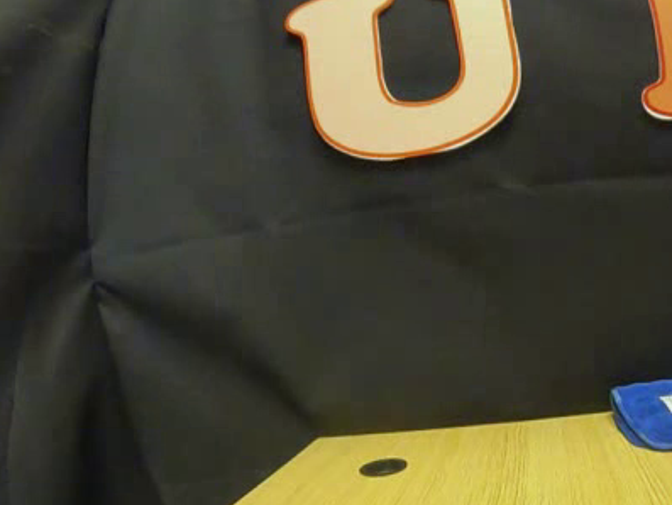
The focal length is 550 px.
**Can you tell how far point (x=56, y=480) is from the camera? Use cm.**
55.8

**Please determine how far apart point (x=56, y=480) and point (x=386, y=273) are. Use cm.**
51.0

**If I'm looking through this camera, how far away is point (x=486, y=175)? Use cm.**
61.3

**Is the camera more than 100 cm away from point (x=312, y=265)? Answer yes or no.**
No.

